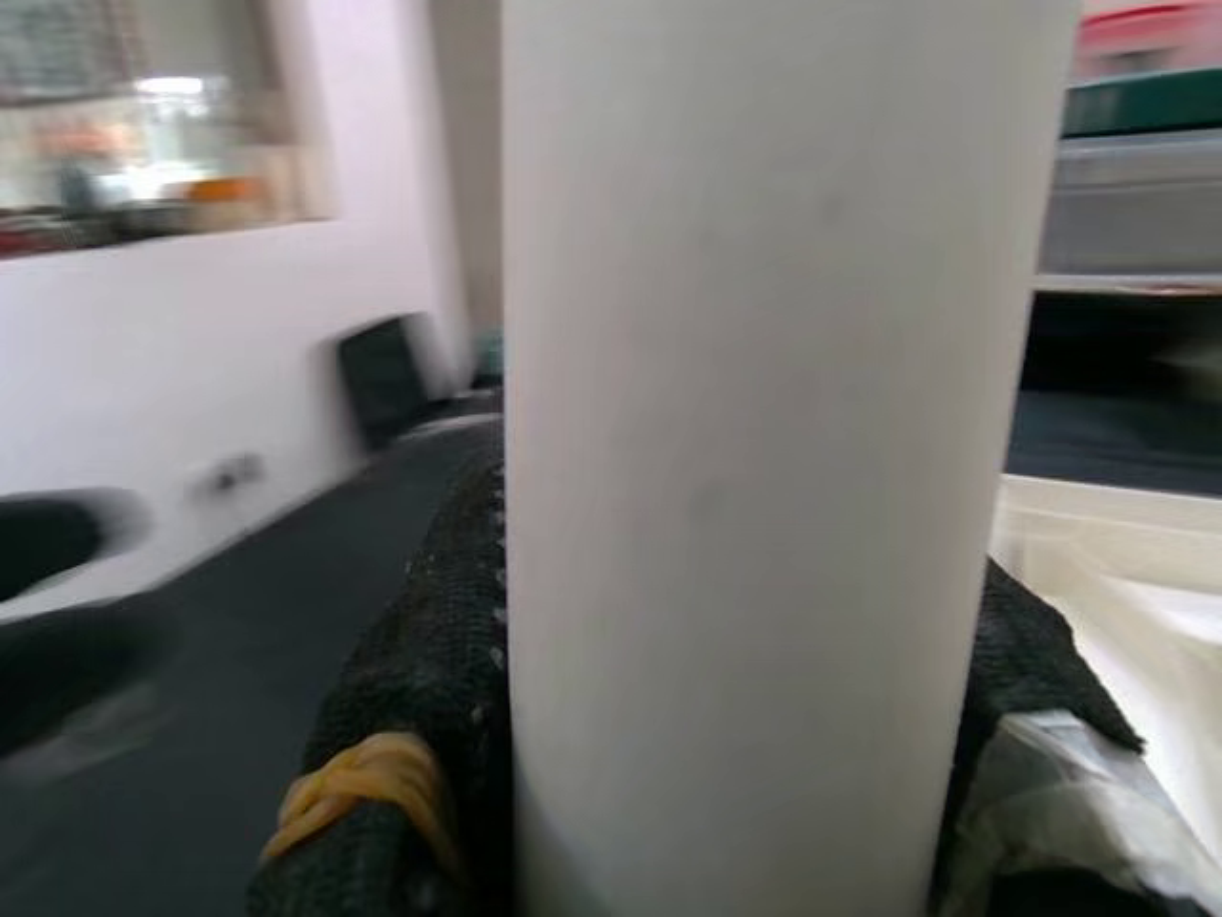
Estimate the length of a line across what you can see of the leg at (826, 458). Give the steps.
Real size ≈ 3.9 cm
Edges: (506, 458), (1003, 458)
Apparent size = 1003 - 506 = 497 px
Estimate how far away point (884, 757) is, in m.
0.055
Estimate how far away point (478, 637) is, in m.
0.062
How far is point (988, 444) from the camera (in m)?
0.059
